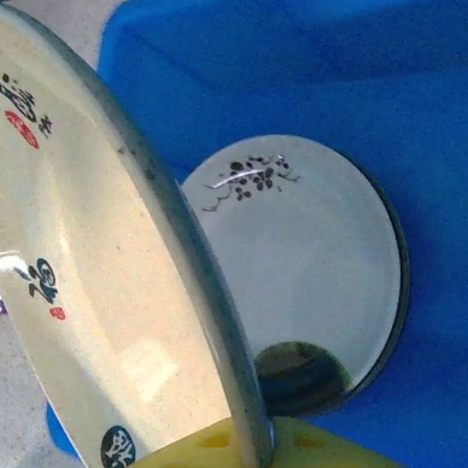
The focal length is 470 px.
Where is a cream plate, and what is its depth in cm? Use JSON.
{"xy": [305, 237], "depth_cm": 25.1}
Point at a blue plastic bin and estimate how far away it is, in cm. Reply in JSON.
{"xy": [417, 74], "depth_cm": 24.9}
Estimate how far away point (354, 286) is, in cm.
23.0
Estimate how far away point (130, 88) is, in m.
0.265
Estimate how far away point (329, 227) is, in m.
0.242
